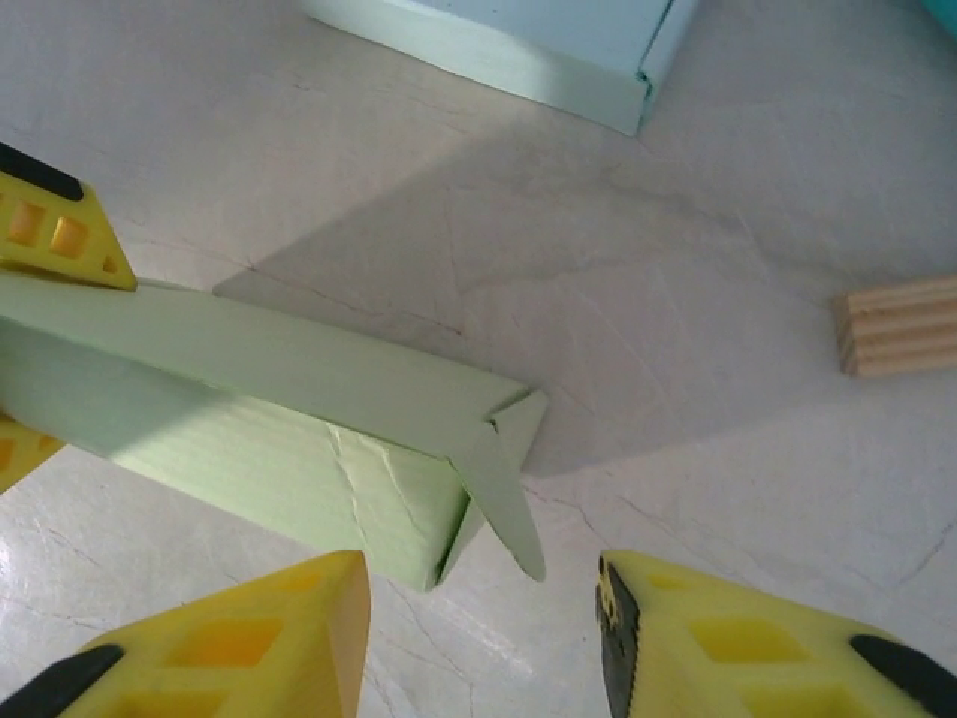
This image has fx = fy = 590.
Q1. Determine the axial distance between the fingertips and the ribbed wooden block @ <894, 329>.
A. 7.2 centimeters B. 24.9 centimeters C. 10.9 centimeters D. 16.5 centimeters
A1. C.

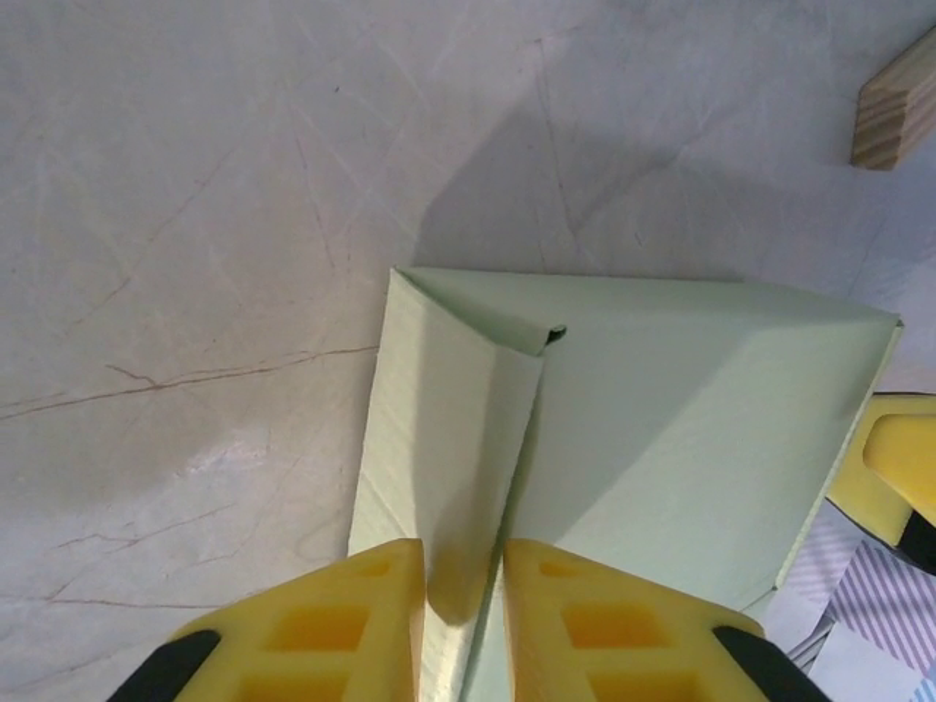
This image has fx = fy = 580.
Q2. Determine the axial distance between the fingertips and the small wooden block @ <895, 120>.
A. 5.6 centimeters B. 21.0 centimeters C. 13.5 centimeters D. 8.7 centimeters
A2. C.

